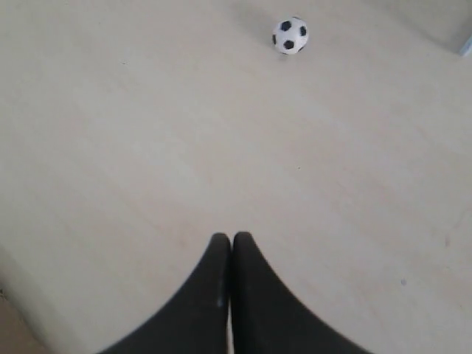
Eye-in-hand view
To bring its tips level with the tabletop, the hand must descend 19 centimetres.
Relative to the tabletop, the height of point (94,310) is 0 centimetres.
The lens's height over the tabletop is 31 centimetres.
